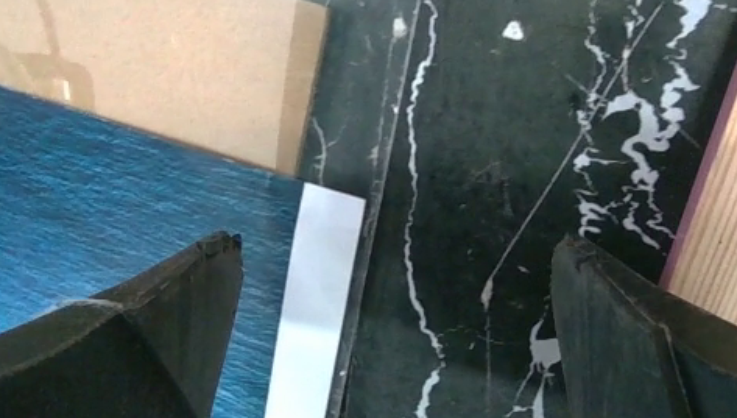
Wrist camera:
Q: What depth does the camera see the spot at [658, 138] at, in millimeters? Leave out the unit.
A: 137
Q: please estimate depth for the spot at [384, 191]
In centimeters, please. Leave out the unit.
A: 16.5
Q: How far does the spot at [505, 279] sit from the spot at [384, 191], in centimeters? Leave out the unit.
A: 3.6
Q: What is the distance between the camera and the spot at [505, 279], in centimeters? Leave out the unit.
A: 15.8
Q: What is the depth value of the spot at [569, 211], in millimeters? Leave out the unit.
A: 148
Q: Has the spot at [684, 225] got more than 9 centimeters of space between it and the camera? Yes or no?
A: Yes.
